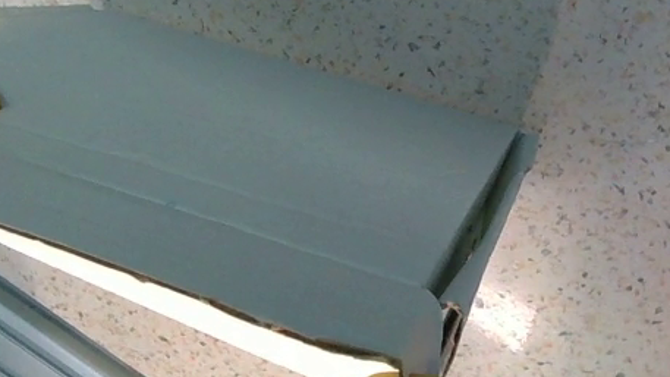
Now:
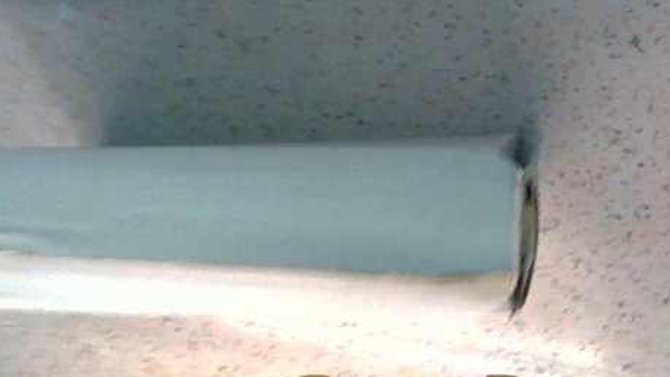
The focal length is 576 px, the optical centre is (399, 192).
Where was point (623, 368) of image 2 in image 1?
[559, 334]
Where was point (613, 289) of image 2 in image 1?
[584, 258]
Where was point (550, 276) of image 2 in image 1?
[530, 221]
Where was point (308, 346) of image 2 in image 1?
hidden
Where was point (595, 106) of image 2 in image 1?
[651, 70]
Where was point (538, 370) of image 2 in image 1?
[479, 304]
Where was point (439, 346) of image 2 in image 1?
hidden
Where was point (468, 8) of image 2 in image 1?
out of view
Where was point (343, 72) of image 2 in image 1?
out of view
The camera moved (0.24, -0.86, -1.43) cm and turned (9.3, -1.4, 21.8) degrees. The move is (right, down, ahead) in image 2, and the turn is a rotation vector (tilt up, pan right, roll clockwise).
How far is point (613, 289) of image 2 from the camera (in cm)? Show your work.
Same point in image 1: (584, 258)
Lens distortion: small
Corrected for the turn = (584, 258) rotated by (-9.3, 1.4, -21.8) degrees = (633, 274)
Shift in x = 633 - 613 = 20 px
Pixels from centre = 633 - 399 = 234 px
Depth = (focal length · move right - pixels from centre · move ahead) / shift = (576 · 0.24 - 234 · (-1.43)) / 20 = (138.24 - (-334.62)) / 20 = 472.86 / 20 = 23.6 cm
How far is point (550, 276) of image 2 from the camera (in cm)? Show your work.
Same point in image 1: (530, 221)
Lens distortion: small
Corrected for the turn = (530, 221) rotated by (-9.3, 1.4, -21.8) degrees = (566, 259)
Shift in y = 259 - 276 = -17 px
Pixels from centre = 259 - 192 = 67 px
Depth = (focal length · move down - pixels from centre · move ahead) / shift = (576 · (-0.86) - 67 · (-1.43)) / (-17) = (-495.36 - (-95.81)) / (-17) = -399.55 / (-17) = 23.5 cm
